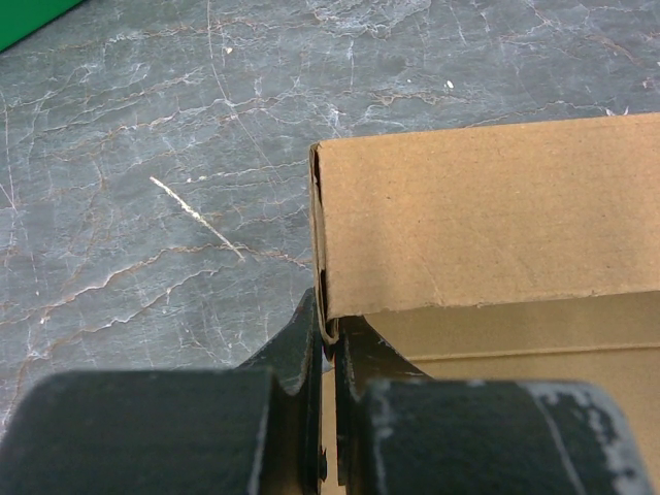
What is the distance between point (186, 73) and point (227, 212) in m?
0.09

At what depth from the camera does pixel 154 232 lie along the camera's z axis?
20.3 centimetres

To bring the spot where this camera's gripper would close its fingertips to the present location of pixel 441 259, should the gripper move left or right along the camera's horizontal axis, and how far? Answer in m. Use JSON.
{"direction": "right", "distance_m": 0.026}

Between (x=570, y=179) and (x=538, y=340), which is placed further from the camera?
(x=538, y=340)

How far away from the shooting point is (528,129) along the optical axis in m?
0.10

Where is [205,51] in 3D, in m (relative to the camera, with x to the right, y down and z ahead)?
(-0.075, -0.113, 0.230)

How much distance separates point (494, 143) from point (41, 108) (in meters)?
0.25

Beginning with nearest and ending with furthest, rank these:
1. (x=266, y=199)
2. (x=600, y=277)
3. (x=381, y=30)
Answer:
(x=600, y=277) < (x=266, y=199) < (x=381, y=30)

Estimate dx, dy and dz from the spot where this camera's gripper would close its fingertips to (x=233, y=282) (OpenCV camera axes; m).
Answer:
(-0.047, -0.003, 0.045)

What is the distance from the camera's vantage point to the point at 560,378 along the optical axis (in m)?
0.03

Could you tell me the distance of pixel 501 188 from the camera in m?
0.10

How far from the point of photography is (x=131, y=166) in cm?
21.4

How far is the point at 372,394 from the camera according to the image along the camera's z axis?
35mm

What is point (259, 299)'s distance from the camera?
0.19 m

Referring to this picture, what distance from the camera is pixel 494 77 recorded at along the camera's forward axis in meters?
0.21

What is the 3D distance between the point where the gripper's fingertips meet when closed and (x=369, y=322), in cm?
4.3

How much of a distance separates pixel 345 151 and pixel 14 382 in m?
0.20

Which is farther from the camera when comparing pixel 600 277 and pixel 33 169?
pixel 33 169

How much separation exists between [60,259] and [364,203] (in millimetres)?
181

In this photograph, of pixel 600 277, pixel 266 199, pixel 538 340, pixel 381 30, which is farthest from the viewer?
pixel 381 30

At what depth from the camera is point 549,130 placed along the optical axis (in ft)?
0.33

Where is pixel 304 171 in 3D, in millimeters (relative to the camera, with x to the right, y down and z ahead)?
(-16, -39, 207)

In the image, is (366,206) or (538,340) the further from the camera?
(538,340)

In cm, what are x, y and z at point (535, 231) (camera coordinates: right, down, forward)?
(4.6, -0.4, 9.4)

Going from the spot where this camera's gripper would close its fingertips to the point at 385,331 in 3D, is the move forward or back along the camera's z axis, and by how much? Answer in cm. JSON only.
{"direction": "forward", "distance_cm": 3.4}

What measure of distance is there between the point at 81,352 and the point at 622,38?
0.32 m

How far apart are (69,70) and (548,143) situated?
0.26m
